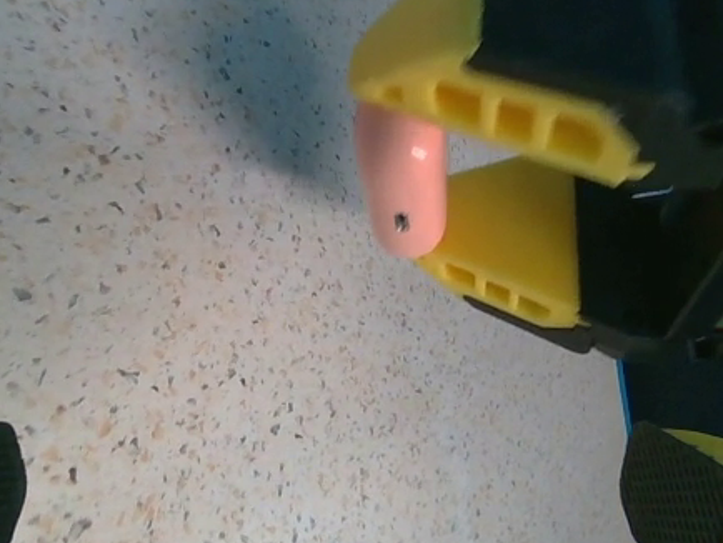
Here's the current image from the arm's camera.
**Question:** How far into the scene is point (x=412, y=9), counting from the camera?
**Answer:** 13.4 centimeters

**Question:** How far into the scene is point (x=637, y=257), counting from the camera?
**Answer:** 18.6 centimeters

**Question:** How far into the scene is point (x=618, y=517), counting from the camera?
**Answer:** 55.1 centimeters

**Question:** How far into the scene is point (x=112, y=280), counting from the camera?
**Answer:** 15.8 centimeters

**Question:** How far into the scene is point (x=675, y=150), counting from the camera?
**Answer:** 11.4 centimeters

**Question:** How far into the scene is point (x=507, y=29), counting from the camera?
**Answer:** 11.5 centimeters

